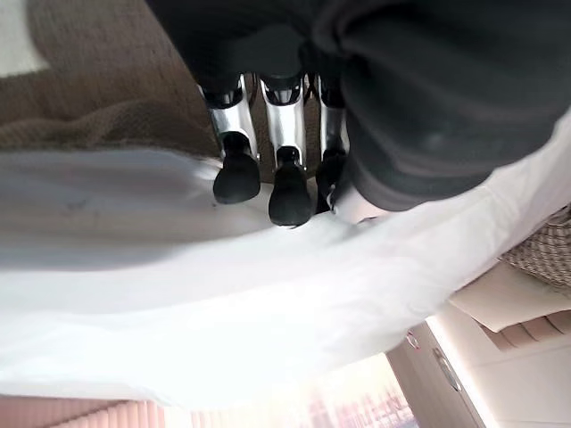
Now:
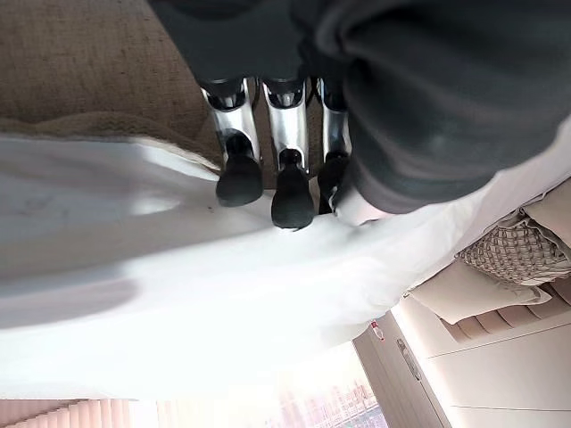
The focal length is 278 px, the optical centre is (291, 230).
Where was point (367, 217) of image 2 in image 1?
on the gripper
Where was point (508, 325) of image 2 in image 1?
[559, 333]
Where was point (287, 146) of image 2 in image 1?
moved
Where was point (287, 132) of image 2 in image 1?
moved
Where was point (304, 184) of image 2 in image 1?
on the gripper
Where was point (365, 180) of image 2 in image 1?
on the gripper
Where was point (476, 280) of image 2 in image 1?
[523, 283]
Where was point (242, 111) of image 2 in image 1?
on the gripper
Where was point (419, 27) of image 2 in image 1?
on the gripper
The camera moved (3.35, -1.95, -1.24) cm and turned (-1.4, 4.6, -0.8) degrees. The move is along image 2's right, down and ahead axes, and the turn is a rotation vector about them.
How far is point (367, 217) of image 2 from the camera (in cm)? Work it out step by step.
Match in image 1: it moves with the camera, so can't triangulate
Estimated depth ≈ 10.8 cm
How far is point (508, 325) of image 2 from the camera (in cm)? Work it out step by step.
Match in image 1: (559, 333)
Lens distortion: small
Corrected for the turn = (559, 333) rotated by (1.4, -4.6, 0.8) degrees = (516, 322)
Parallax in x = 516 - 508 = 8 px, too small to triangulate
Estimated depth ≈ 123.5 cm
